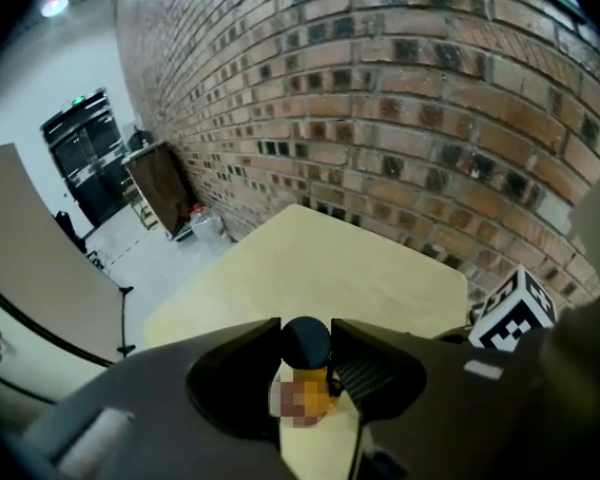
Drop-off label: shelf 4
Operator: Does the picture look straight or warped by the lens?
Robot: Warped, like a fisheye view.
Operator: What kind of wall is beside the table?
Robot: The wall beside the table is made of brick.
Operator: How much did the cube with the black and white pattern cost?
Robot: Can't tell from the photo.
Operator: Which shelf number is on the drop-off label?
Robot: The drop-off label says shelf 4.
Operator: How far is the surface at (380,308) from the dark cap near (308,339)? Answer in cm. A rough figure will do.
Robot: Around 26 cm.
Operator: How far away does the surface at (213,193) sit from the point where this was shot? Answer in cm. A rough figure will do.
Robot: Around 118 cm.
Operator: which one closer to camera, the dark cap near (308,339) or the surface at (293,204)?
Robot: The dark cap near (308,339).
